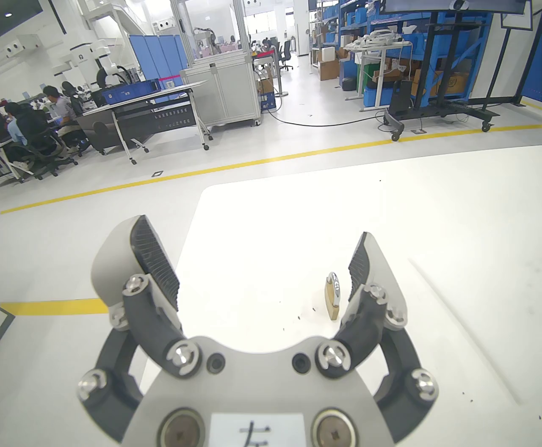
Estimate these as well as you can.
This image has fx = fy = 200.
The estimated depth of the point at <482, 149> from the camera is 65.4 inches.
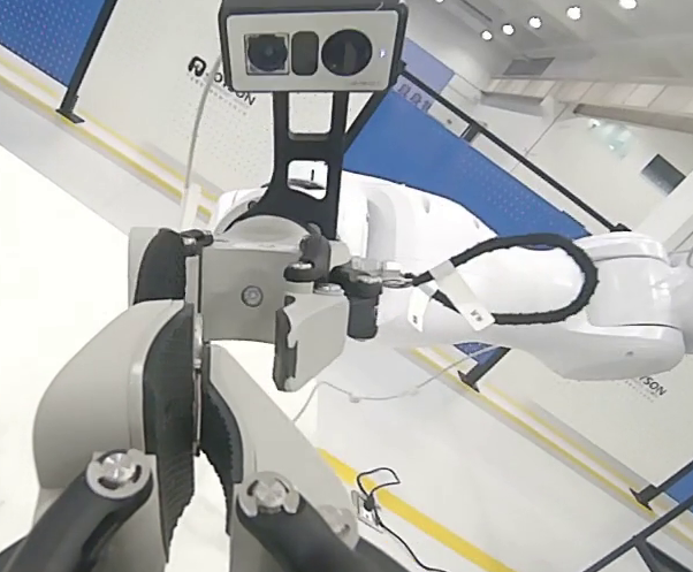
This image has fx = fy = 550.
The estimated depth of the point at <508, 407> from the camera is 158.2 inches.
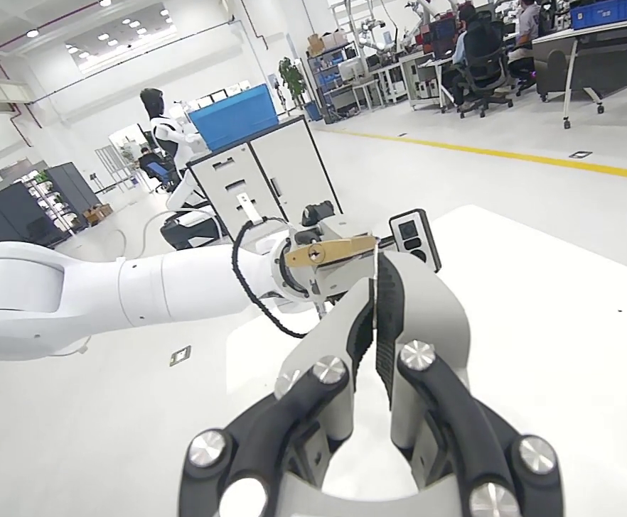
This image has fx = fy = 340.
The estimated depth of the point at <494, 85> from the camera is 153.3 inches.
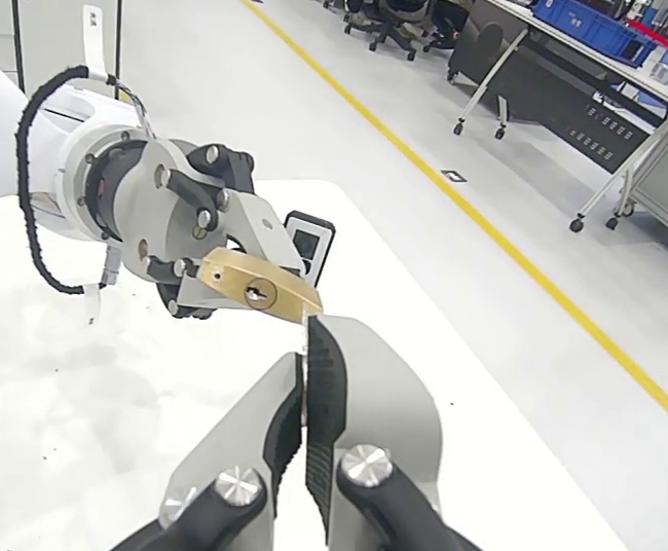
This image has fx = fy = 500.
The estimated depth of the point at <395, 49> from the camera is 174.7 inches.
